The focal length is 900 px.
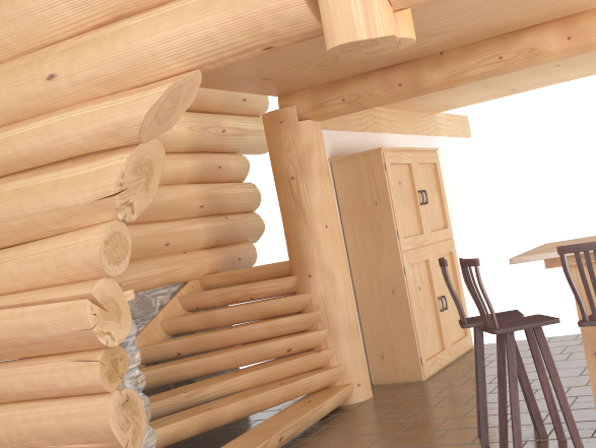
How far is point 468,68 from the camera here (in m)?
7.93

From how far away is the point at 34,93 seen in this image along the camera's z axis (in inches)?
229

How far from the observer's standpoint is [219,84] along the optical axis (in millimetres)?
7581

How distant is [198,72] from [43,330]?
6.50 ft

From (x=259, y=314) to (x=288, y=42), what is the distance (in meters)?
3.98

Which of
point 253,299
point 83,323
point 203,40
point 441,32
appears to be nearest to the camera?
point 203,40

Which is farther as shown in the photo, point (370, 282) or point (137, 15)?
point (370, 282)

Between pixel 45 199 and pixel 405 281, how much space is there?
435 cm

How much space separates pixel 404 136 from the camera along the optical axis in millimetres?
11680

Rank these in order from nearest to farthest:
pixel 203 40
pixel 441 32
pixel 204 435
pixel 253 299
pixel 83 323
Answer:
1. pixel 203 40
2. pixel 83 323
3. pixel 441 32
4. pixel 204 435
5. pixel 253 299

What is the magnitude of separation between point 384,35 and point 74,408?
3.10m

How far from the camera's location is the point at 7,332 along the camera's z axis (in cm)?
597

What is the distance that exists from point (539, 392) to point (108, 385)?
149 inches

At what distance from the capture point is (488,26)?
7359 mm

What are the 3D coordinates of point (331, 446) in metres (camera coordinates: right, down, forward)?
(0.26, 1.74, 7.02)

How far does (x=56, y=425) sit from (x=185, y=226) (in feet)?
11.3

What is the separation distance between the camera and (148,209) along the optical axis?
27.9 ft

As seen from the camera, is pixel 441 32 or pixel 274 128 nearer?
pixel 441 32

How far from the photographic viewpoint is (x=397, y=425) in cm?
736

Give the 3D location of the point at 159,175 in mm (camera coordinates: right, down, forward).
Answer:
(-932, -328, 6045)

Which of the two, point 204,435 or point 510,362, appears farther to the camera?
point 204,435

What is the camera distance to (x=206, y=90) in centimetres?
971

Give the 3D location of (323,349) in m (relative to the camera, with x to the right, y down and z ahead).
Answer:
(0.24, 1.20, 8.55)
